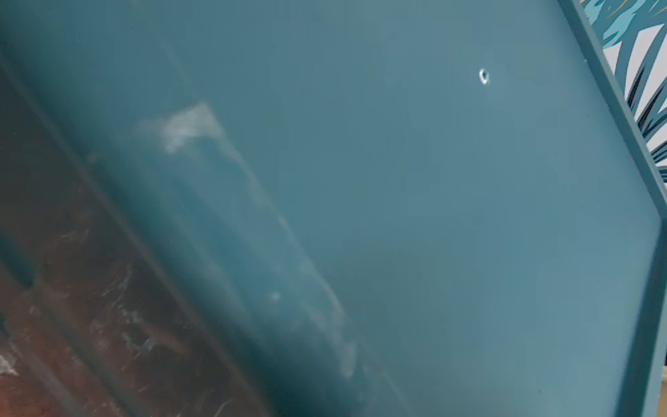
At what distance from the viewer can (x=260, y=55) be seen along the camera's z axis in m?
0.080

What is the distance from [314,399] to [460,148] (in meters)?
0.071

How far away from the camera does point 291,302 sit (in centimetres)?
6.2

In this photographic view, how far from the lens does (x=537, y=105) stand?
0.460ft

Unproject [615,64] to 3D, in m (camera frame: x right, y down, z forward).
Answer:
(0.414, -0.198, 0.621)

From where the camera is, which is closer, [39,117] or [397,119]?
[39,117]

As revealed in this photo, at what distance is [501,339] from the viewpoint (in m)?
0.096

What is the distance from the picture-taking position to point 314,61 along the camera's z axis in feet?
0.288

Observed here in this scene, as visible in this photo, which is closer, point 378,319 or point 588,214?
point 378,319

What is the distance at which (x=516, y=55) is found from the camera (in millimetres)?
141

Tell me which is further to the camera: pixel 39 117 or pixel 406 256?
pixel 406 256

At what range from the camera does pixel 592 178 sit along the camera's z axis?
149 millimetres

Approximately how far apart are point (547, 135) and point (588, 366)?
0.225 feet

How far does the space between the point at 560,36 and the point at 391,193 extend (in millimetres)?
122

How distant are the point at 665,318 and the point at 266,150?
0.141m

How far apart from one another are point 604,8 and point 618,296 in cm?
65.3

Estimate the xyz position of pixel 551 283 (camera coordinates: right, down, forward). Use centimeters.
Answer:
(6.0, 1.9, 11.4)

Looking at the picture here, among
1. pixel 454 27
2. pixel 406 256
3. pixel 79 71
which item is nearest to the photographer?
pixel 79 71

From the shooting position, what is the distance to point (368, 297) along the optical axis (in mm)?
79

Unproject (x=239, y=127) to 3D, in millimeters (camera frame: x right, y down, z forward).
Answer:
(-14, -11, 73)

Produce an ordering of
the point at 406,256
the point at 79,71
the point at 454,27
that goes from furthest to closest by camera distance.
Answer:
the point at 454,27 → the point at 406,256 → the point at 79,71

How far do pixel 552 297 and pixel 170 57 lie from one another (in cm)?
10.1

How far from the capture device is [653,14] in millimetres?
578
